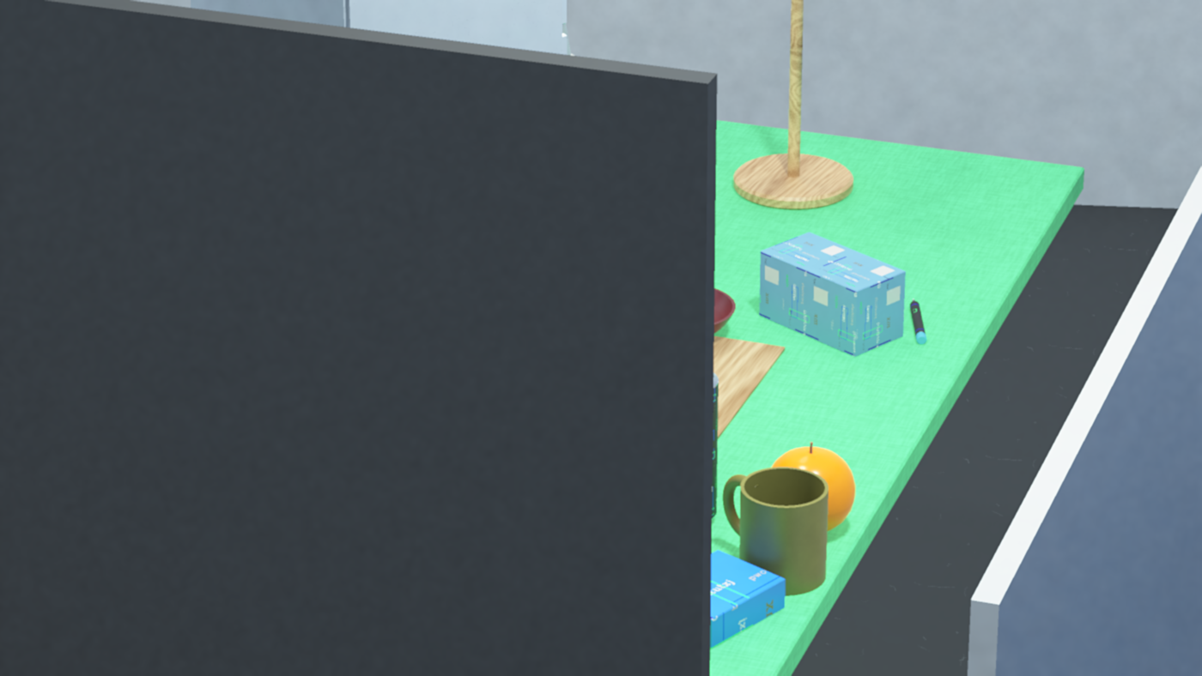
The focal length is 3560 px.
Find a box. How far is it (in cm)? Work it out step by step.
Pixel: (832, 293)
Edges: (760, 265), (903, 323)
Size in the image = √((903 - 760)² + (323 - 265)²) = 154 px
Actual size ≈ 14.9 cm
Depth = focal length · actual size / size in the image = 3560 · 14.9 / 154 = 344.4 cm
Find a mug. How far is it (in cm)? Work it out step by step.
Pixel: (782, 524)
Edges: (734, 531), (827, 531)
Size in the image = 827 - 734 = 93 px
Actual size ≈ 7.7 cm
Depth = focal length · actual size / size in the image = 3560 · 7.7 / 93 = 294.8 cm
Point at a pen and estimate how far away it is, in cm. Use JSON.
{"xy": [918, 322], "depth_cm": 339.3}
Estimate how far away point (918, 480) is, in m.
4.686
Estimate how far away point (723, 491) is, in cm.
299.2
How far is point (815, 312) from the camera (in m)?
3.369
